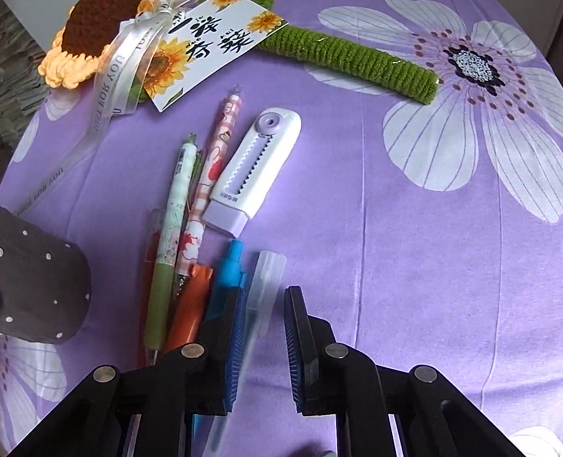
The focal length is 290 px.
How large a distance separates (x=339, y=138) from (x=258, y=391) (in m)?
0.141

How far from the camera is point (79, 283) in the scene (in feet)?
0.473

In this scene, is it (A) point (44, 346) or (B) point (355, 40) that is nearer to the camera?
(A) point (44, 346)

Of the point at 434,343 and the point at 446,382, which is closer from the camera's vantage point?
the point at 446,382

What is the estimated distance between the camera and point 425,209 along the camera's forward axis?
0.455ft

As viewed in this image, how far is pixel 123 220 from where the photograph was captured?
0.167 meters

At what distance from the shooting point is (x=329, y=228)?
0.144 metres

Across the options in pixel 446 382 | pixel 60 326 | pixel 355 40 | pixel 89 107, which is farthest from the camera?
pixel 89 107

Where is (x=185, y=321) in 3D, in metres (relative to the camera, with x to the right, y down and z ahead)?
(-0.045, 0.044, 0.129)

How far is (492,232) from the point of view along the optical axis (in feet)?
0.418

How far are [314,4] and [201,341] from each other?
296 millimetres

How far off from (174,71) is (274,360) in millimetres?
195

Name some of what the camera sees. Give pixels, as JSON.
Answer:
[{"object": "clear pen", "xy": [264, 288]}]

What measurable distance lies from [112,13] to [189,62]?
13.3 cm

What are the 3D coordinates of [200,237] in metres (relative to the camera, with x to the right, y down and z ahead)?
(-0.042, 0.005, 0.149)

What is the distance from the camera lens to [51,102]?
0.843ft

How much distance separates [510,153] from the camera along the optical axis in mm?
140

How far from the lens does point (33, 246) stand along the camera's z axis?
0.117 m
